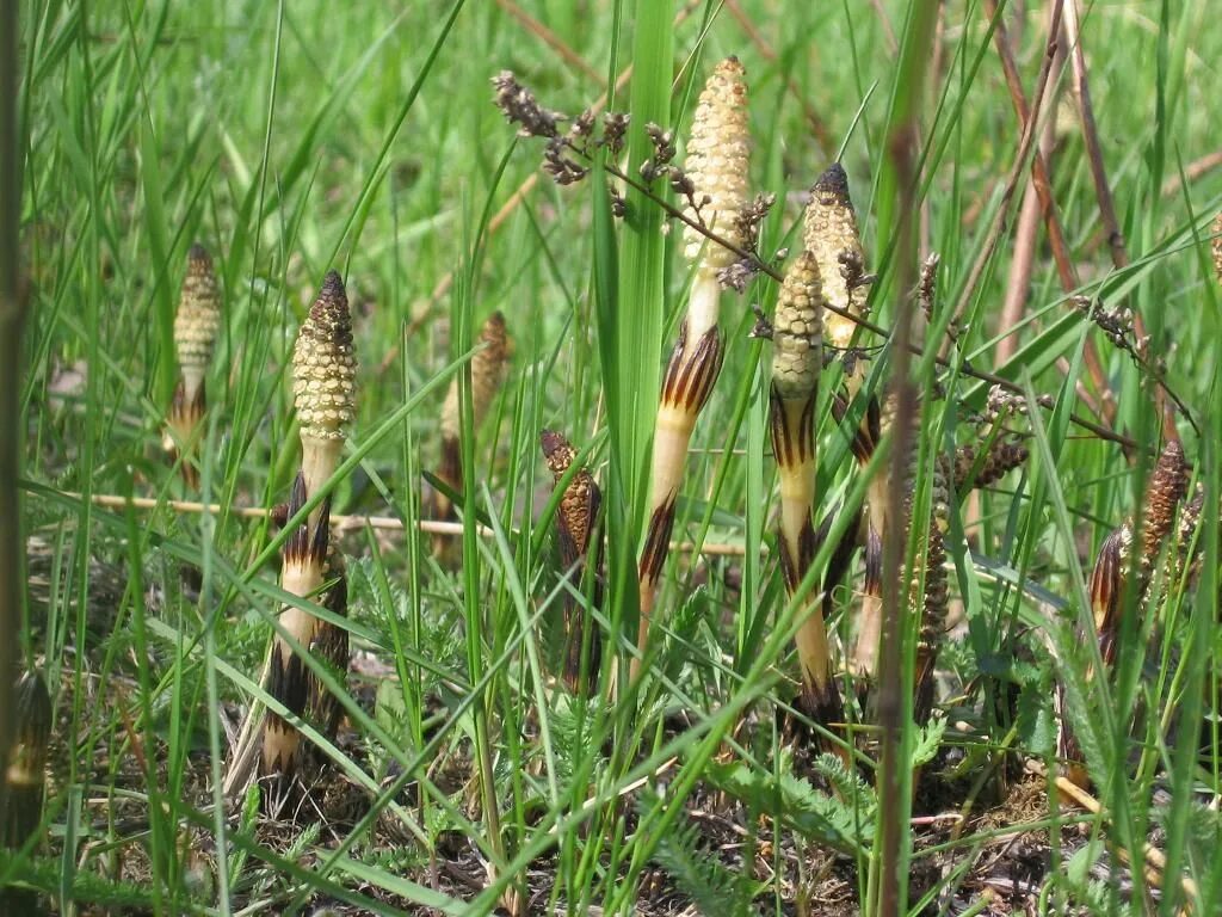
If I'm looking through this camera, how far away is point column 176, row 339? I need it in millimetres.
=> The camera is 700 millimetres from point column 176, row 339.
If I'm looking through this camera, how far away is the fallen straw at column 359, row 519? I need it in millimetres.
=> The camera is 704 millimetres from the fallen straw at column 359, row 519.
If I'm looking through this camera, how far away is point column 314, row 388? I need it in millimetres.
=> The camera is 528 millimetres from point column 314, row 388.
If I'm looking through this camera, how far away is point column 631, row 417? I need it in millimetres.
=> The camera is 527 millimetres from point column 631, row 417.
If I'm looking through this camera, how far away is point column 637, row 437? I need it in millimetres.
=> The camera is 527 millimetres from point column 637, row 437.
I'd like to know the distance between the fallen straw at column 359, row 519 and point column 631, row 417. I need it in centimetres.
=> 20.0 centimetres or so.
